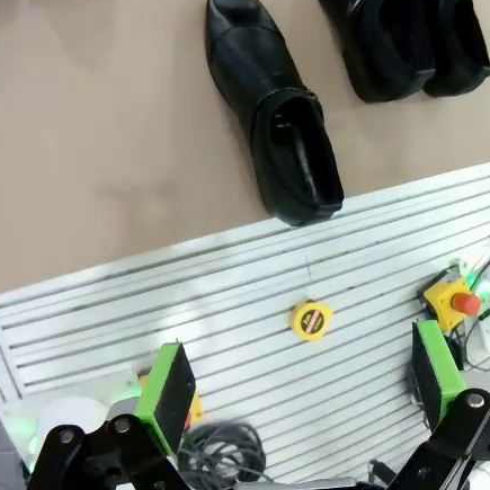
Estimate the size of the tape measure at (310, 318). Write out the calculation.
True size ≈ 6.1 cm
Edge pixels: (304, 338), (316, 301)
Size in the image = √((316 − 304)² + (338 − 301)²) = 39 px
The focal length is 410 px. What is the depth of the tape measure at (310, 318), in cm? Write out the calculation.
Distance = focal length × true size / size in the image = 410 × 6.1 / 39 = 64.1 cm
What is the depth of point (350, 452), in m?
0.69
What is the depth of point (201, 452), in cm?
54.4
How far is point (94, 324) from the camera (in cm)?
52.0
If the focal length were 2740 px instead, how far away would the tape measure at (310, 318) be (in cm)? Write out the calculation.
Distance = focal length × true size / size in the image = 2740 × 6.1 / 39 = 428.6 cm
